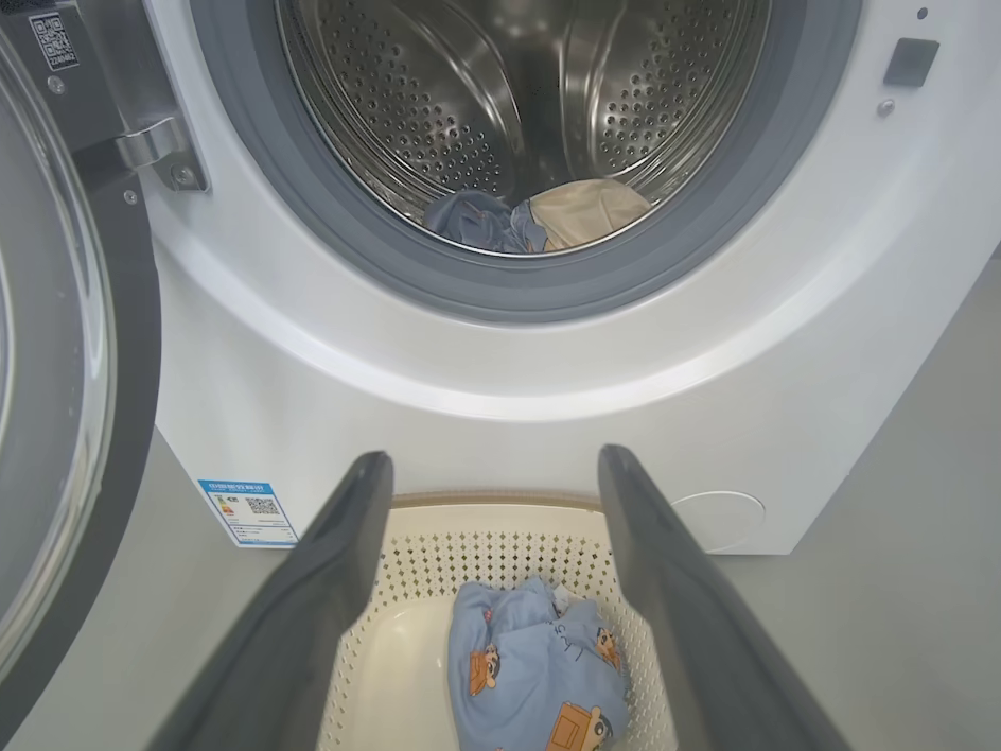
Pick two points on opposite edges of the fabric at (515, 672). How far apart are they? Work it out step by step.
True size ≈ 14.0 cm
Endpoints: (449, 676), (623, 667)
Apparent size = sqrt((623 - 449)^2 + (676 - 667)^2) = 174 px
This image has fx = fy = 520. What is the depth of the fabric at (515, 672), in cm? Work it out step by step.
Depth = focal length * true size / apparent size = 520 * 14.0 / 174 = 41.8 cm
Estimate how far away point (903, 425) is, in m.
0.68
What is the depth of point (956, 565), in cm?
53.3
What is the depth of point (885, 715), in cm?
43.1
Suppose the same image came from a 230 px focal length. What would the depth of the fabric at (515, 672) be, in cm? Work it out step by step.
Depth = focal length * true size / apparent size = 230 * 14.0 / 174 = 18.5 cm
